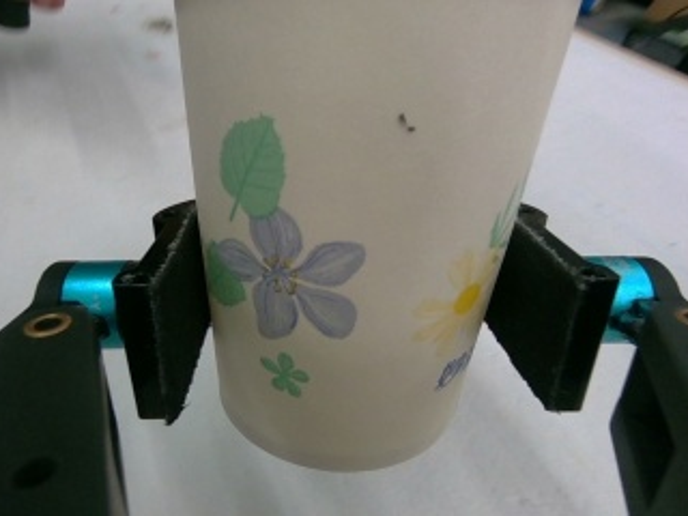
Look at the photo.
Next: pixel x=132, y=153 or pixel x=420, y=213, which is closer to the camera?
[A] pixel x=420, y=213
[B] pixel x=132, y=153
A
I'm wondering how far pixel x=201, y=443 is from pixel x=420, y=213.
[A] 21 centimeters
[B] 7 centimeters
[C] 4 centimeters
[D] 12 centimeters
D
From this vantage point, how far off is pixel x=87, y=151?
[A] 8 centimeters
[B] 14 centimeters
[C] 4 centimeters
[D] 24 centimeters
D
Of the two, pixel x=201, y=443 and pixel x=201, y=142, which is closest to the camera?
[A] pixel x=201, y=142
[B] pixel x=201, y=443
A
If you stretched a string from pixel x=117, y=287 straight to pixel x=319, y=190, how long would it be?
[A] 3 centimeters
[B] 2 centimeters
A
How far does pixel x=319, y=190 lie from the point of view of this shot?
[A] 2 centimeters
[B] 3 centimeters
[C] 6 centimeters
C
